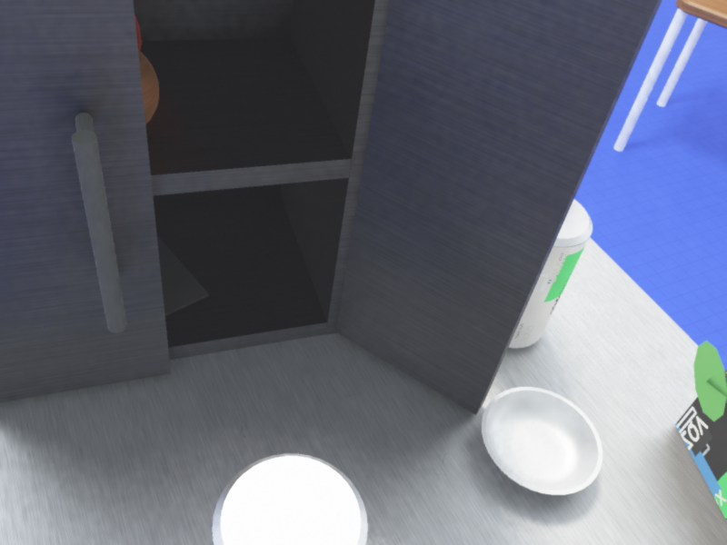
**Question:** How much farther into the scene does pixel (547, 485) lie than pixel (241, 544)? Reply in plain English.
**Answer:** by 16.0 centimeters

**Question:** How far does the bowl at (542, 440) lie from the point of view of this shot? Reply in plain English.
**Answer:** 50.6 centimeters, roughly.

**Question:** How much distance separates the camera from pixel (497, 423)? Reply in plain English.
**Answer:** 50.7 centimeters, roughly.

